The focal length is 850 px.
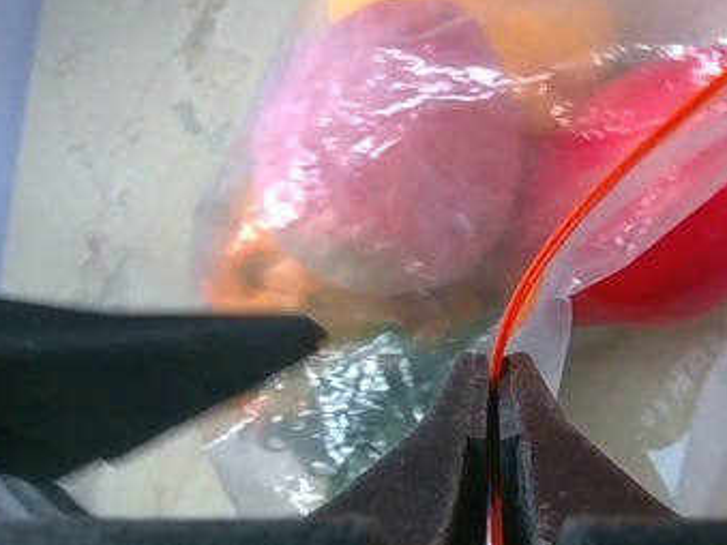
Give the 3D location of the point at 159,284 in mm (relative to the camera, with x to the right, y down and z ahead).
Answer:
(-119, 7, 527)

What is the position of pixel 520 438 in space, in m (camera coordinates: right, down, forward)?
(0.019, 0.020, 0.099)

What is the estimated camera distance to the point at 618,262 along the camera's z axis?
0.594ft

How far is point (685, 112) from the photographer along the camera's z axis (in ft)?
0.585

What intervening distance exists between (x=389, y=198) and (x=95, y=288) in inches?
17.12

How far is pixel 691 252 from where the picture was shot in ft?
0.633

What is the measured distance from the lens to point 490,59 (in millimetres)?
211

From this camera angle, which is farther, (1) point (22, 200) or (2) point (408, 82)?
(1) point (22, 200)

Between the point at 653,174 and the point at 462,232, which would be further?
the point at 462,232

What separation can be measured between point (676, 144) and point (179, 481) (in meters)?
0.380

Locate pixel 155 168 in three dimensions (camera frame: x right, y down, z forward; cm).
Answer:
(-12.6, -6.4, 54.5)

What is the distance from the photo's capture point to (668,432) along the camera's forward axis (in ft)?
0.814

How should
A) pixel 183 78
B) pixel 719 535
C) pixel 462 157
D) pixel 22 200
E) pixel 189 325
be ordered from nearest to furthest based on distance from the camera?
pixel 719 535, pixel 189 325, pixel 462 157, pixel 183 78, pixel 22 200

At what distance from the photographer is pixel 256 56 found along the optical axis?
1.517 feet

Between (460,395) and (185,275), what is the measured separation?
1.307 feet

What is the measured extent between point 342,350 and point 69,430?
0.224ft

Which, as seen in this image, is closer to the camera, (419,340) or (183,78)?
(419,340)

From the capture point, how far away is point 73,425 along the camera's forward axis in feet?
0.604

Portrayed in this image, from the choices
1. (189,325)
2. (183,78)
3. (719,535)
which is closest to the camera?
(719,535)

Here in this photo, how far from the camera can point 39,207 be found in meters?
0.696

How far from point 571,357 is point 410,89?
0.115m

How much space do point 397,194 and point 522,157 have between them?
0.032 meters

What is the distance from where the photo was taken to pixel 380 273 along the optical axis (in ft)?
0.694
